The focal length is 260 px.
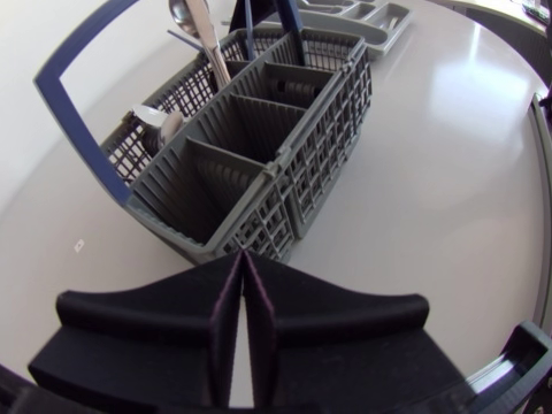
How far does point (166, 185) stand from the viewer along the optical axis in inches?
6.61

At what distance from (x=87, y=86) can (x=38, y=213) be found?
1.170 feet

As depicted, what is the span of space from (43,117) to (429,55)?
2.761 feet

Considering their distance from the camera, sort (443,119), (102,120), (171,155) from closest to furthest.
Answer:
(171,155) < (443,119) < (102,120)

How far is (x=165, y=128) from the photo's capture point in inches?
6.97

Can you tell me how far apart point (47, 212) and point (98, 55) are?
1.397 feet

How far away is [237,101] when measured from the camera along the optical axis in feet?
0.636

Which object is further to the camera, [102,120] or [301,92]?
[102,120]

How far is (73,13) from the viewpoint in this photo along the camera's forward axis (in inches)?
13.54

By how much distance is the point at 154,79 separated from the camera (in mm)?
483

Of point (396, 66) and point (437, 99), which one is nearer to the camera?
point (437, 99)

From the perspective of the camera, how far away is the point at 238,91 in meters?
0.194

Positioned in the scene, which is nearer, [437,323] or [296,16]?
[437,323]

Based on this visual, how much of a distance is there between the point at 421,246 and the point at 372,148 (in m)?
0.120

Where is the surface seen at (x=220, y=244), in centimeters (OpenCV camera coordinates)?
(-2.7, 1.9, 12.6)

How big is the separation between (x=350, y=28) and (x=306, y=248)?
16.16 inches

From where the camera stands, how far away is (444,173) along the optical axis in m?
0.236

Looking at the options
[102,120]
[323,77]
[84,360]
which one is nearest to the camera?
[84,360]

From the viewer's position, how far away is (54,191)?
357 millimetres

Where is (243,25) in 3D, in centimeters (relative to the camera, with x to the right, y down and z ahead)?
(-3.4, -22.0, 26.1)

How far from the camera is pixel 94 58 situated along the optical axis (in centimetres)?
46.1

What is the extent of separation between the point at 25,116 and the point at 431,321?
2.587 feet

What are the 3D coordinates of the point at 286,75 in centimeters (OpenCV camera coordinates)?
(1.2, -11.2, 20.4)
